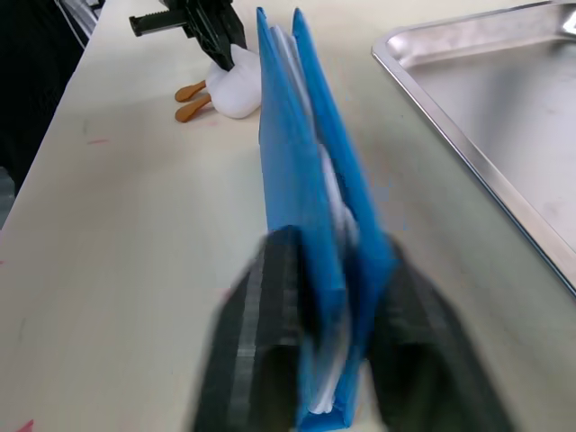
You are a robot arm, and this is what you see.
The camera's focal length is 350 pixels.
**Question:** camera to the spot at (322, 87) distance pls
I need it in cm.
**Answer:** ~10.9 cm.

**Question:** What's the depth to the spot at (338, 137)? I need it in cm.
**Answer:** ~9.2 cm.

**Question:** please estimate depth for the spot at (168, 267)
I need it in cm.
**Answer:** ~17.6 cm.

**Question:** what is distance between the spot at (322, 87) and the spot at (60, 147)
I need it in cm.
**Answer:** ~25.1 cm.

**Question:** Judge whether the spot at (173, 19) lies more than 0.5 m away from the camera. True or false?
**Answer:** False.

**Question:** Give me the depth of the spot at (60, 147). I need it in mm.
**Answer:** ~276 mm.

